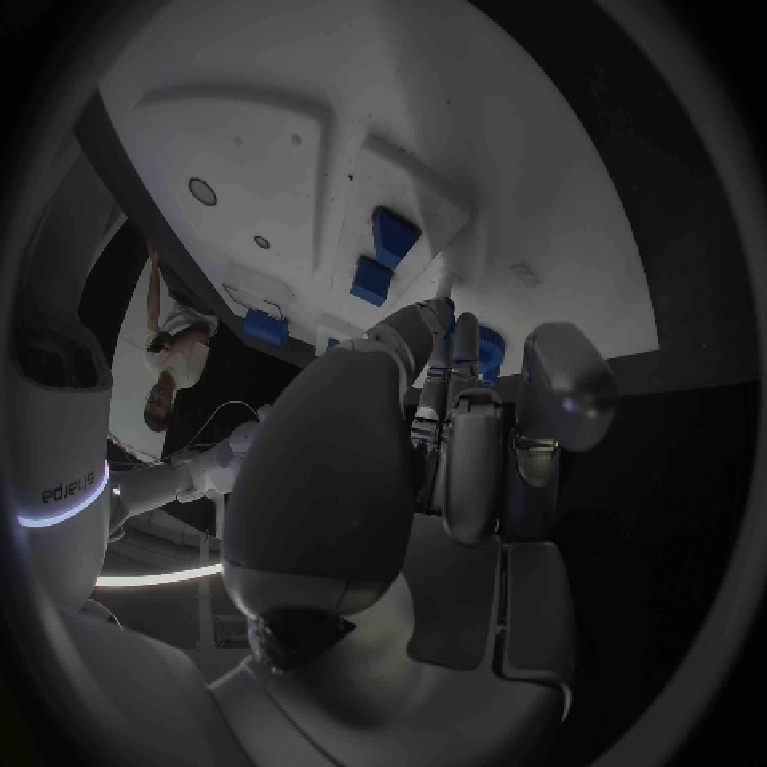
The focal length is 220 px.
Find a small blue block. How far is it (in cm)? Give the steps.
Position in the image: (395, 235)
Edges: (376, 258), (400, 218)
Apparent size = √((400 - 376)² + (258 - 218)²) = 47 px
True size ≈ 2.0 cm
Distance from the camera = focal length × true size / apparent size = 220 × 2.0 / 47 = 9.4 cm
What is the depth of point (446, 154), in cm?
6.6
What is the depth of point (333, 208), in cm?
10.6
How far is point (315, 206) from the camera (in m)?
0.099
